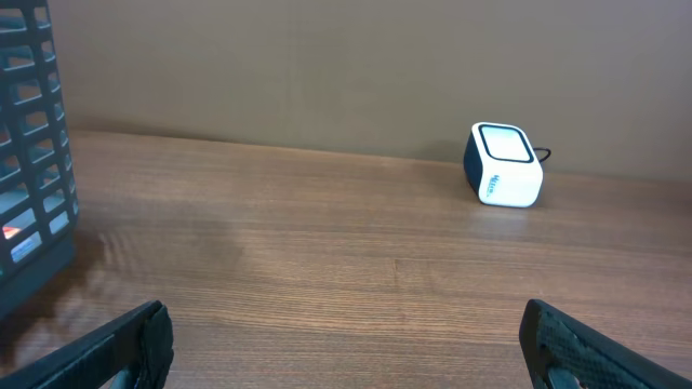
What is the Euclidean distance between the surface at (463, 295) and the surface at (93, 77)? 64.4 cm
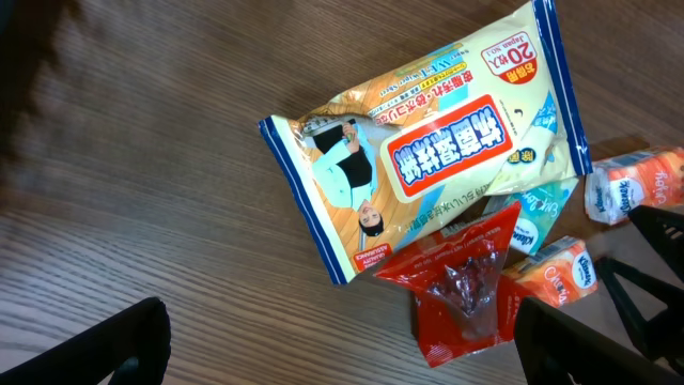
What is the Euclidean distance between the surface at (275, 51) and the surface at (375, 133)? 9.4 cm
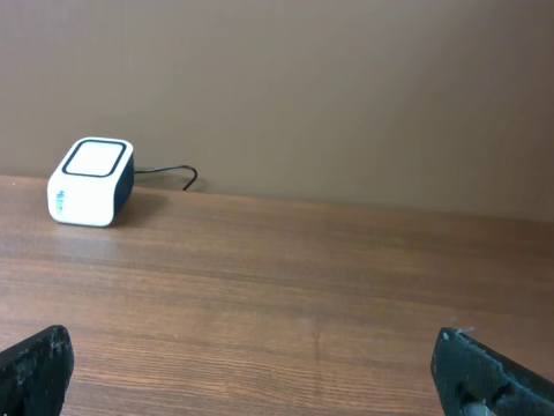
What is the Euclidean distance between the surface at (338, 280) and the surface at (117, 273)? 25.4 cm
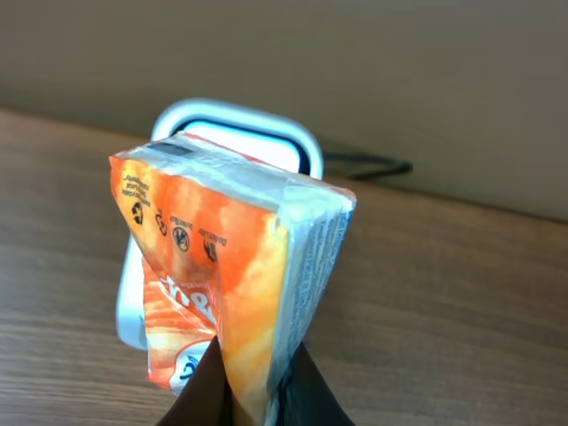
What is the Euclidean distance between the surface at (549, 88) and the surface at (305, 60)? 14.9 cm
